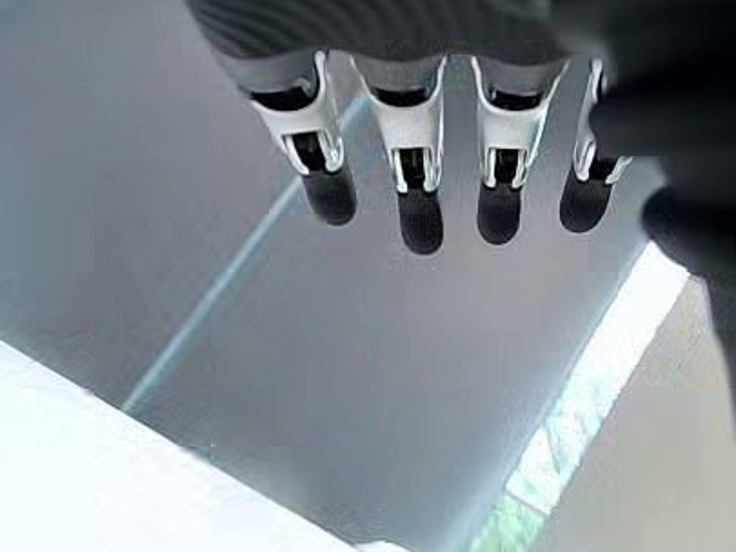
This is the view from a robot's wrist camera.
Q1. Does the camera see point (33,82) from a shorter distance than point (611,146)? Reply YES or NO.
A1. NO

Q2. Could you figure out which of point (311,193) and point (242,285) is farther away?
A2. point (242,285)

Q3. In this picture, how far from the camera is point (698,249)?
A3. 6.1 cm

